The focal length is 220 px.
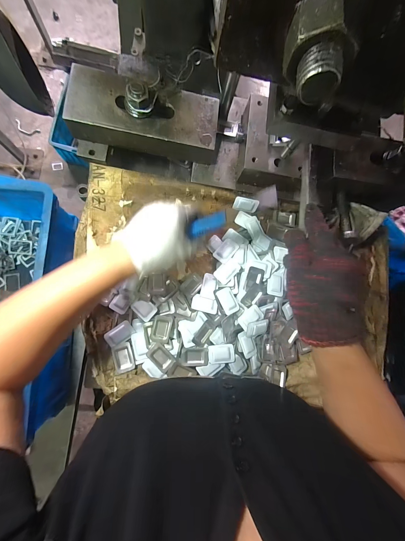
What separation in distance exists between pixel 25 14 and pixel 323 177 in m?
1.844

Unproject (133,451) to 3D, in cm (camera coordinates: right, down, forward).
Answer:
(-5.8, 15.2, 18.8)

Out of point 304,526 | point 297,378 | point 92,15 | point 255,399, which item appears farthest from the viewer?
point 92,15

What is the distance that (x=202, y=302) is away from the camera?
0.345 m

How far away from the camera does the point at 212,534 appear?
15.0cm

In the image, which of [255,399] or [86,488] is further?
[255,399]

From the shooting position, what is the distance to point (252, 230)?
371 millimetres

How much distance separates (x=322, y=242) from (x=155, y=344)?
26.5cm

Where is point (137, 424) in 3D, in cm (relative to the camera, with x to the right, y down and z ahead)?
(-6.1, 14.4, 21.0)

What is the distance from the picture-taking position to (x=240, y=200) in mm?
365

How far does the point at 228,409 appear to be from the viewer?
237 mm

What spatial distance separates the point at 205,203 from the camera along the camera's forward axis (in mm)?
373

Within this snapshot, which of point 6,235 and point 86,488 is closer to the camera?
point 86,488

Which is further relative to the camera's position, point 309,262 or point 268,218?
point 268,218

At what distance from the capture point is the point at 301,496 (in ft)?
0.566

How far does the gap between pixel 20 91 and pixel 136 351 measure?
47.8 cm

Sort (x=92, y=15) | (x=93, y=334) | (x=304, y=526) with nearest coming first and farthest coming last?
1. (x=304, y=526)
2. (x=93, y=334)
3. (x=92, y=15)

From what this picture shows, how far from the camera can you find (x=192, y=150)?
0.328 m

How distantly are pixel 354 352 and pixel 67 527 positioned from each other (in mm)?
305

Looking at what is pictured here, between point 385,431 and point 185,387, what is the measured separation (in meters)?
0.237

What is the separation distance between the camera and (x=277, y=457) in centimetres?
19.7

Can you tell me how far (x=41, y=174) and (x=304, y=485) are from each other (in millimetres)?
1463

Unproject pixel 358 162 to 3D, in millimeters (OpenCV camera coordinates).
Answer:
(242, -167, 348)
